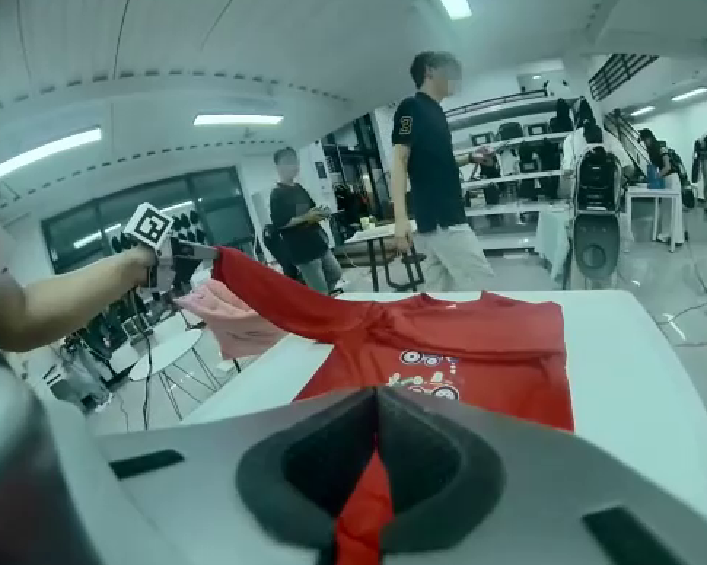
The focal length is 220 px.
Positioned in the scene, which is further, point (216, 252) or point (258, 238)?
point (258, 238)

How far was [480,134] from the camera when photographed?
2.145 metres

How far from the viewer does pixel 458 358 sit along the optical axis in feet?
1.030

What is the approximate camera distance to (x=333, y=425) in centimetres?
8.6

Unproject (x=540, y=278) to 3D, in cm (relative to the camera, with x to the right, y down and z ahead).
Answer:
(185.1, -3.3, 175.3)

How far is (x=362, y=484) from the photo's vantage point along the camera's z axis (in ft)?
0.616

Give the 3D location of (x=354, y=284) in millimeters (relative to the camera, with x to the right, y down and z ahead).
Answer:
(19, 31, 3111)

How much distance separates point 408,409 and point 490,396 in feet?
0.750

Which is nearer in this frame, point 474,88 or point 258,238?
point 258,238

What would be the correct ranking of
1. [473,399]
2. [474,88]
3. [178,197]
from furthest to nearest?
[474,88], [178,197], [473,399]

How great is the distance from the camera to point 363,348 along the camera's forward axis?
416 mm

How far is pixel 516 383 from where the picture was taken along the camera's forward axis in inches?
9.12

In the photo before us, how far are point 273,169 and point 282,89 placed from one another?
2.227 meters

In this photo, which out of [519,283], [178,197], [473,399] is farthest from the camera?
[178,197]

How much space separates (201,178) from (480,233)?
16.751ft

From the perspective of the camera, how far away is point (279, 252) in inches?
96.96

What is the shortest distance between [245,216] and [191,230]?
1117 mm

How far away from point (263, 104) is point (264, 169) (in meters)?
1.897

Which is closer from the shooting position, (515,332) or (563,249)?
(515,332)

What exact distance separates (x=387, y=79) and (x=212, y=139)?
2.991 metres

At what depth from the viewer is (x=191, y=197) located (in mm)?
3478

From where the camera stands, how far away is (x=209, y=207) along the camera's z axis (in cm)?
371.8

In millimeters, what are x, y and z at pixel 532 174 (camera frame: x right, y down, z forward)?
(2037, -1265, 1899)
